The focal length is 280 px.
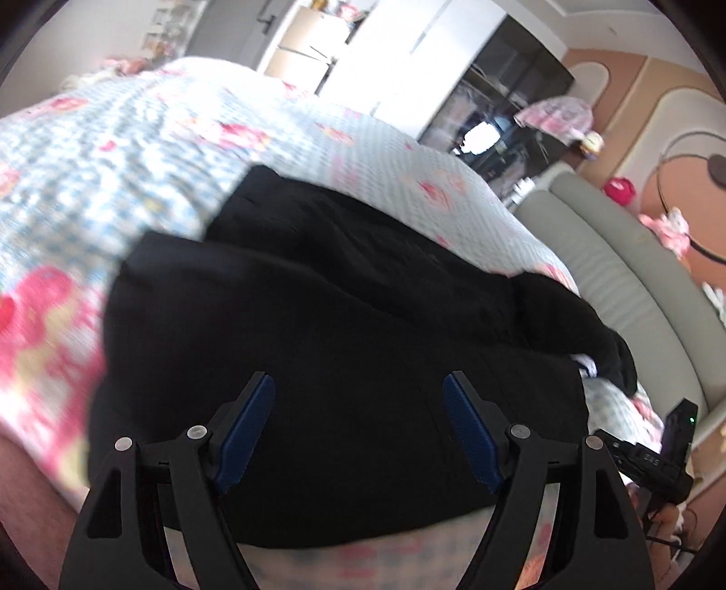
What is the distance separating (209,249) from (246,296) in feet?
0.202

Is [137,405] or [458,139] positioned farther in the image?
[458,139]

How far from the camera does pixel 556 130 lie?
1.277 m

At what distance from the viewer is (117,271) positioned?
18.0cm

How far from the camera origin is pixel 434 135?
185.2 cm

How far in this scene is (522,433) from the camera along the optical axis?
0.067 metres

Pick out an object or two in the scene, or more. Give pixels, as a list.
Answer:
- grey padded headboard [626,272]
- black garment [345,327]
- bed [136,136]
- pale wardrobe [409,59]

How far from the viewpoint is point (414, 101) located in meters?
1.627

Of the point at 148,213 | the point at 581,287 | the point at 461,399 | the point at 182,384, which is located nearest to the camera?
the point at 461,399

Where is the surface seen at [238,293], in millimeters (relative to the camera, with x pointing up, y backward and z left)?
(7, -210, 95)

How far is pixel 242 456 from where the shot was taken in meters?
0.076

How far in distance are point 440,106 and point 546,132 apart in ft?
2.642

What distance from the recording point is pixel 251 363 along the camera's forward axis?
182 millimetres

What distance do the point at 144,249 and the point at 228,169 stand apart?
24.8 cm

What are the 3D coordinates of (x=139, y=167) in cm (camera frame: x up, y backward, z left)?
(19.4, -27.9, 31.4)

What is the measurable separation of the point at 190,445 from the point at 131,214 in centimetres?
29.2

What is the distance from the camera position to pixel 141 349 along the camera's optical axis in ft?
0.490

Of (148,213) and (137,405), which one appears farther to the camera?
(148,213)
